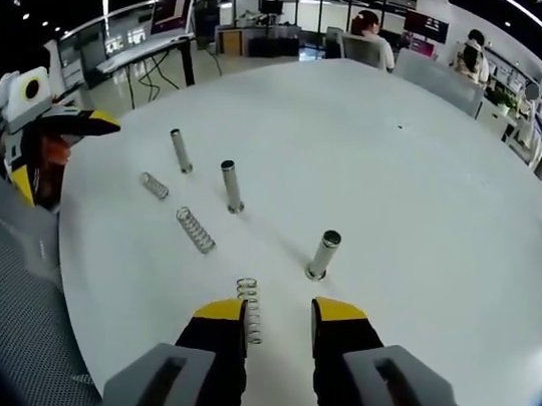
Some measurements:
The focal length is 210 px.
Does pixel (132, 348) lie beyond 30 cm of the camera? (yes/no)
no
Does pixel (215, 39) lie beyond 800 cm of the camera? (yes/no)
no
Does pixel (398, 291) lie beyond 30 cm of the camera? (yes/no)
no
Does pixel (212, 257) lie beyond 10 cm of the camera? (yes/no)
yes
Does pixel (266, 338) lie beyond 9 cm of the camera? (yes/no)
yes
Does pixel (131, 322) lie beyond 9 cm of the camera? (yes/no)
yes
